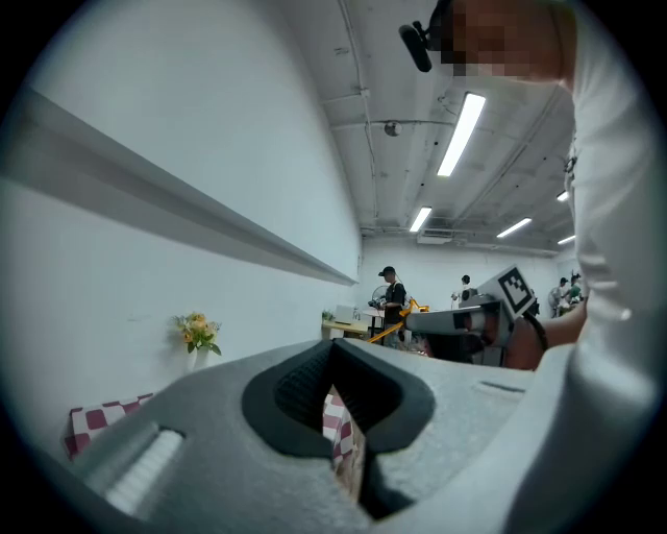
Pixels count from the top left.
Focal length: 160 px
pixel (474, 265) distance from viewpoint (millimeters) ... 4157
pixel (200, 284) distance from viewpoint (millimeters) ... 542
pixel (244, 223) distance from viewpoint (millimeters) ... 665
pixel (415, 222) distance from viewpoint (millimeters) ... 3296
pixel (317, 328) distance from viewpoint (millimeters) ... 1919
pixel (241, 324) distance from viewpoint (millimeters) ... 764
